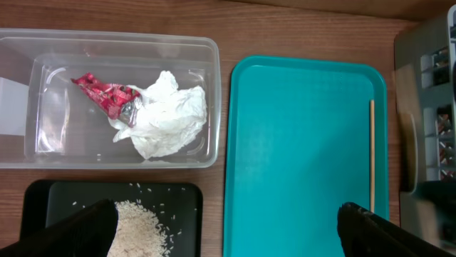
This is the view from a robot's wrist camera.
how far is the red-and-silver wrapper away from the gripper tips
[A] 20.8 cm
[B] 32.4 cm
B
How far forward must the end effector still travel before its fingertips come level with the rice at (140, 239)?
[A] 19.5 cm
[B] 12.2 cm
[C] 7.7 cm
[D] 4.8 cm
A
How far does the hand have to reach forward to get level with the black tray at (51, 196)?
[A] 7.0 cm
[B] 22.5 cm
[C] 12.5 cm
B
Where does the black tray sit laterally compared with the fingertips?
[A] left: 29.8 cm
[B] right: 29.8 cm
A
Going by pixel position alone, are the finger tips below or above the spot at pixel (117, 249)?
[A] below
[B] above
B
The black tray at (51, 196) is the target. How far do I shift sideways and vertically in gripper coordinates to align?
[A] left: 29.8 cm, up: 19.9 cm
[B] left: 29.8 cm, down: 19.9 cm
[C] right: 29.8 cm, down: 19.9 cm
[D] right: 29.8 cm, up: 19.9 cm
B
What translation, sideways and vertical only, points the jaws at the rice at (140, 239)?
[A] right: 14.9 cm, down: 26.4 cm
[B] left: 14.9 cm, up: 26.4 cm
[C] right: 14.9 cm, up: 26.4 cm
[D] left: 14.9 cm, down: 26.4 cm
D
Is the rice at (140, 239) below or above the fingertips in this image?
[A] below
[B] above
A
